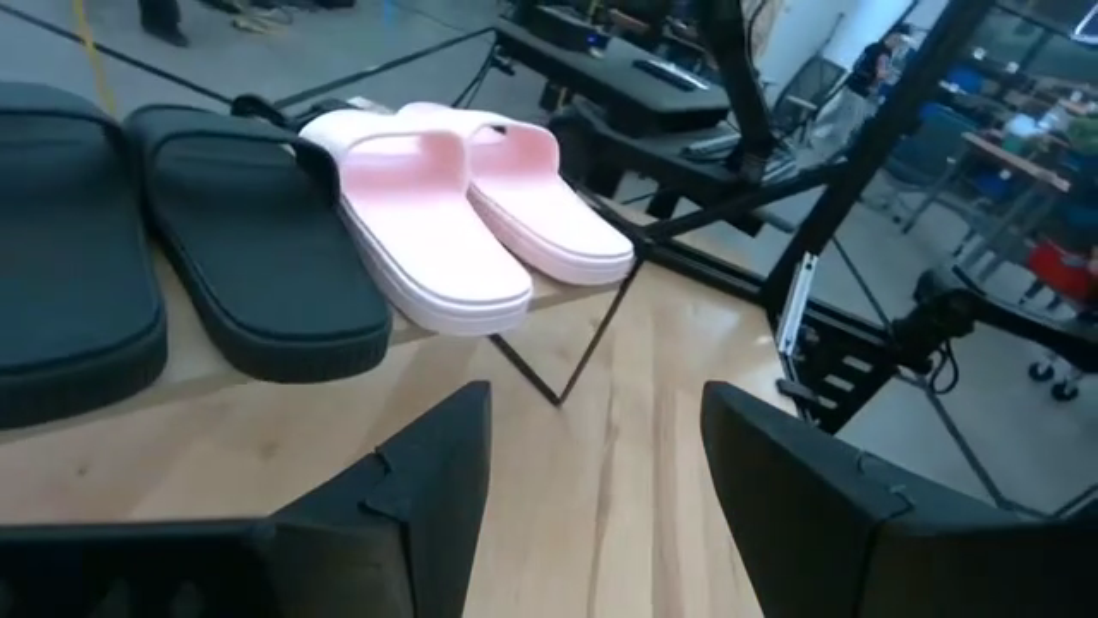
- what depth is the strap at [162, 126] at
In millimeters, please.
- 284 millimetres
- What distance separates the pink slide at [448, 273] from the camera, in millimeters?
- 307 millimetres
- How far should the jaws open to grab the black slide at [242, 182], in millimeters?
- 91 millimetres
